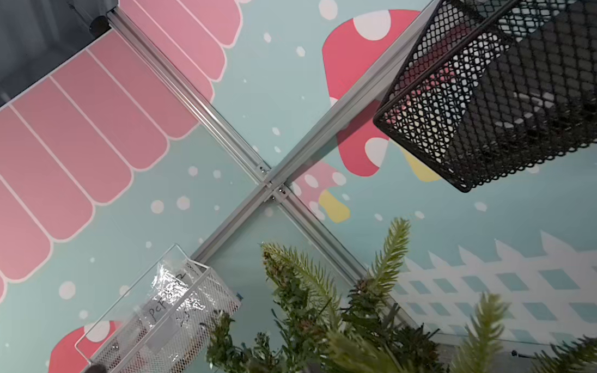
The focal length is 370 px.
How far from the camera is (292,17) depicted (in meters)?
0.529

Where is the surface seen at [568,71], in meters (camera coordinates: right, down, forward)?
(0.122, -0.051, 0.210)

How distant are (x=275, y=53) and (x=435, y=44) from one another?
314 millimetres

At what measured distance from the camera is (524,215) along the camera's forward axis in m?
0.522

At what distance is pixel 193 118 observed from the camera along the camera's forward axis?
2.661 feet

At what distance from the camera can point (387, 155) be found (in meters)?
0.596

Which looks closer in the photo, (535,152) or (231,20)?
(535,152)

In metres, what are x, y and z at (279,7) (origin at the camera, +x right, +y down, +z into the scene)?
(-0.032, -0.239, 0.530)

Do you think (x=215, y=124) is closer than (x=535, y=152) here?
No

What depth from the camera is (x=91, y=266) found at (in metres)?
0.645

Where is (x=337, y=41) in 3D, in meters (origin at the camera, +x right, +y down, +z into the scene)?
(0.045, -0.179, 0.512)

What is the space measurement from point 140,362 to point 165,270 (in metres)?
0.158

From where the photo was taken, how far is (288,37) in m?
0.556

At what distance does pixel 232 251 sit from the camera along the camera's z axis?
0.765m

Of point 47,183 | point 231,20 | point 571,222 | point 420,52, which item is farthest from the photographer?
point 47,183

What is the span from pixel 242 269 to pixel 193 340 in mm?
214

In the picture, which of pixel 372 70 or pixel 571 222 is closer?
pixel 372 70

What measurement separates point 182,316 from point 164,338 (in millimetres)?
44

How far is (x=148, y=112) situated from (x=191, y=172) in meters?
0.162

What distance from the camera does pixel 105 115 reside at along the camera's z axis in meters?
0.730

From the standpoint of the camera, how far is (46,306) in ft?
1.950

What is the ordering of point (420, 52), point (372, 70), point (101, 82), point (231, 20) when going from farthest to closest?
1. point (101, 82)
2. point (231, 20)
3. point (372, 70)
4. point (420, 52)

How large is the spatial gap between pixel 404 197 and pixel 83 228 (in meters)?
0.590
